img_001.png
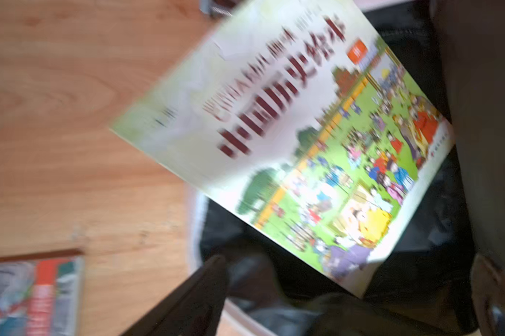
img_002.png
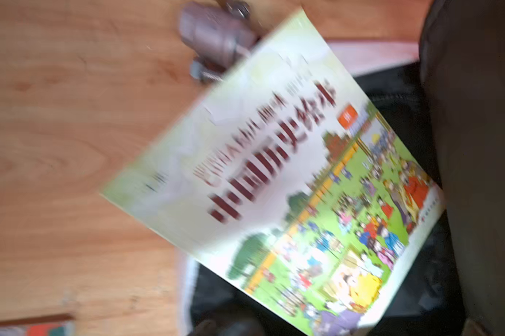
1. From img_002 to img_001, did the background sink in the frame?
no
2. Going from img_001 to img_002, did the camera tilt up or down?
up
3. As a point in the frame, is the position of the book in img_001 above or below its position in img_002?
above
